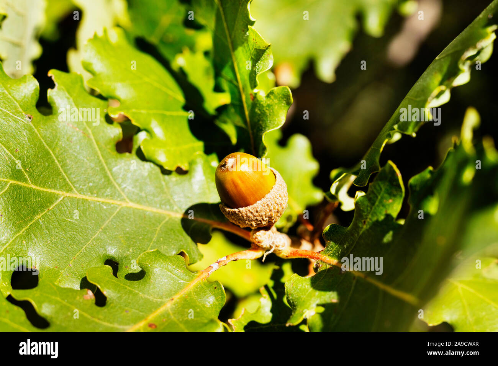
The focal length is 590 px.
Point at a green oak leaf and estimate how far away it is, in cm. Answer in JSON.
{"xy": [123, 298], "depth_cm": 14.7}
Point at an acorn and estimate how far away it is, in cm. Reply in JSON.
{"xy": [250, 191], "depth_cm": 15.6}
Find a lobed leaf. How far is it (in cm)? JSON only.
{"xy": [143, 98], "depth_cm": 17.8}
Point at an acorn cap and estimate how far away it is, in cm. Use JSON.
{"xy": [261, 208], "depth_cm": 15.8}
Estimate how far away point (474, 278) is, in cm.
15.8
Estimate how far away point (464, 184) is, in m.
0.125
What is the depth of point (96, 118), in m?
0.173
